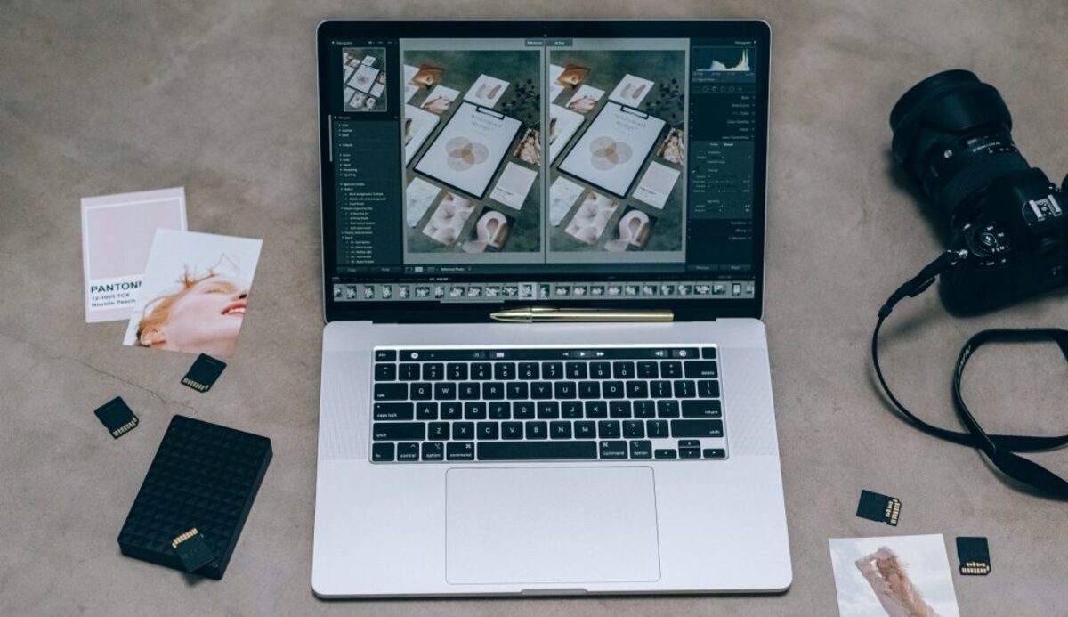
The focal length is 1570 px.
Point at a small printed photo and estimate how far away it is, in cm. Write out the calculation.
Location: (193, 293)
Edges: (150, 348), (236, 238)
Apparent size = √((236 − 150)² + (348 − 238)²) = 140 px
Actual size ≈ 11.3 cm
Depth = focal length × actual size / apparent size = 1570 × 11.3 / 140 = 126.7 cm
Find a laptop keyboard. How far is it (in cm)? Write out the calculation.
Location: (546, 405)
Edges: (374, 405), (720, 401)
Apparent size = √((720 − 374)² + (405 − 401)²) = 346 px
Actual size ≈ 26.3 cm
Depth = focal length × actual size / apparent size = 1570 × 26.3 / 346 = 119.3 cm
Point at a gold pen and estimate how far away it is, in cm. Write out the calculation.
Location: (578, 315)
Edges: (489, 315), (673, 315)
Apparent size = 673 − 489 = 184 px
Actual size ≈ 14.3 cm
Depth = focal length × actual size / apparent size = 1570 × 14.3 / 184 = 122.0 cm
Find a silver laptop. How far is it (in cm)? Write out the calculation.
Location: (546, 311)
Edges: (538, 25), (551, 593)
Apparent size = √((551 − 538)² + (593 − 25)²) = 568 px
Actual size ≈ 43.7 cm
Depth = focal length × actual size / apparent size = 1570 × 43.7 / 568 = 120.8 cm
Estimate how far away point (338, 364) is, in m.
1.215
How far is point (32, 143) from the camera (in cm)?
131.5
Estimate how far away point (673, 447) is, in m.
1.181
